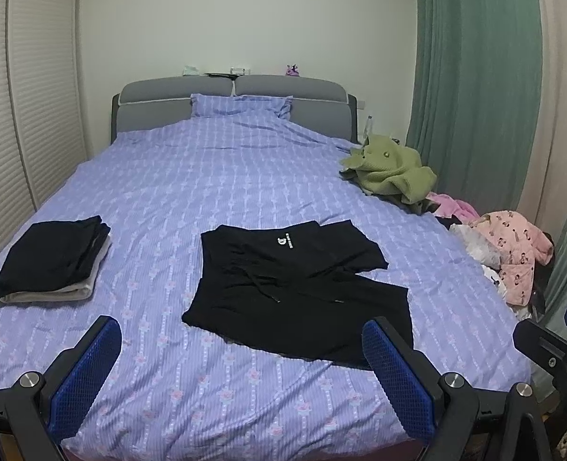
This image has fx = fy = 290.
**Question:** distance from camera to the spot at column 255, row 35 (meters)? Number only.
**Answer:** 1.94

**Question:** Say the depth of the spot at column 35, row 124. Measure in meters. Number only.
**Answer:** 1.34

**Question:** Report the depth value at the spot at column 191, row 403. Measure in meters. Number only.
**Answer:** 0.45

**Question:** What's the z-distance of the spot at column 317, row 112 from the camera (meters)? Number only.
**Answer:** 2.02

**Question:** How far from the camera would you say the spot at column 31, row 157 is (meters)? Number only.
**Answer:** 1.35

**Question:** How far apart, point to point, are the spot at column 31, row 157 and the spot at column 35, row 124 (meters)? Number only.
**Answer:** 0.24

